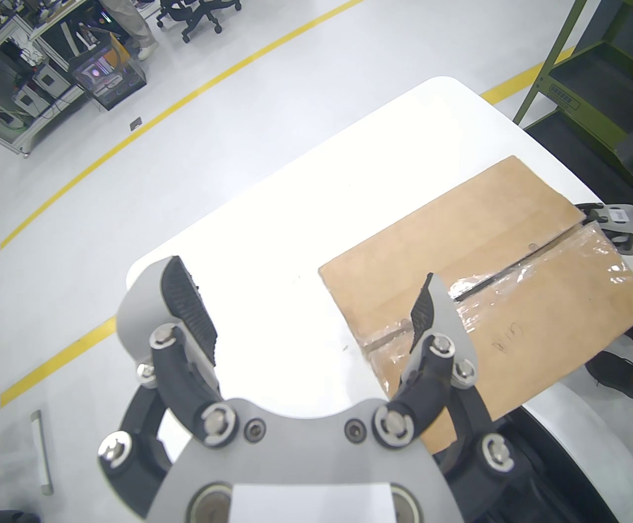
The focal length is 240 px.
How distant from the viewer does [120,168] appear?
1.739 meters

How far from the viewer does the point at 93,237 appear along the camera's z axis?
1.588 m

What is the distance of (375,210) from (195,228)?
1.480 feet

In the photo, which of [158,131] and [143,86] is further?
[143,86]

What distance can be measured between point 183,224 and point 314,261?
1217mm

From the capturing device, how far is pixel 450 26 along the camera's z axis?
1414mm

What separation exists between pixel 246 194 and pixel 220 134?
1270 millimetres

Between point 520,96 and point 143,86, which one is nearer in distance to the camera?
point 520,96

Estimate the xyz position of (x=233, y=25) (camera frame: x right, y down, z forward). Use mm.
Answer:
(-678, -2155, 1984)

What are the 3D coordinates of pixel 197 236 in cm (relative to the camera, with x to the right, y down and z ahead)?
(-28.5, -6.9, 60.2)

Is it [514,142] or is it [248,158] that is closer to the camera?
[514,142]

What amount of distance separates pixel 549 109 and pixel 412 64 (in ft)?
2.616

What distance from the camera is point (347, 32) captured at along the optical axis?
5.242 ft

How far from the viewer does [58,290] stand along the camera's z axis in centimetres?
152.9

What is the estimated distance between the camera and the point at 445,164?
1.640 ft

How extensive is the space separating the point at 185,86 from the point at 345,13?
54.49 inches

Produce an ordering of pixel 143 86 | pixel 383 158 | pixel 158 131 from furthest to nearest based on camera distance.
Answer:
pixel 143 86 > pixel 158 131 > pixel 383 158

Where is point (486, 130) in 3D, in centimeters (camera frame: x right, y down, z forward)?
(39.7, -29.5, 49.7)

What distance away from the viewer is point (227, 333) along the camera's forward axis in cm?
50.6

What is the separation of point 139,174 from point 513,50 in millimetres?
2580

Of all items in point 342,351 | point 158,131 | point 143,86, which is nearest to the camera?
point 342,351

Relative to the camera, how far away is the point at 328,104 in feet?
4.703

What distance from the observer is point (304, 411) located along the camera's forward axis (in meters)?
0.425
